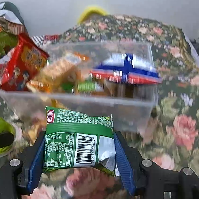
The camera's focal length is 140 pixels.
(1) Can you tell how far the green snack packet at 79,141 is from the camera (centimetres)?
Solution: 10.1
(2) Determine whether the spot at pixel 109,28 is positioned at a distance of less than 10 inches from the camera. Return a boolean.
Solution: False
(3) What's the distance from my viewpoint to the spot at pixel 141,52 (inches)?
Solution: 10.6
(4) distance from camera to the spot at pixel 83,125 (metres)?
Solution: 0.109
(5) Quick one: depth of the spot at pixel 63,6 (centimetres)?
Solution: 132.1
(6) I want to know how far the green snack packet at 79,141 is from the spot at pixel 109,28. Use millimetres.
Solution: 632
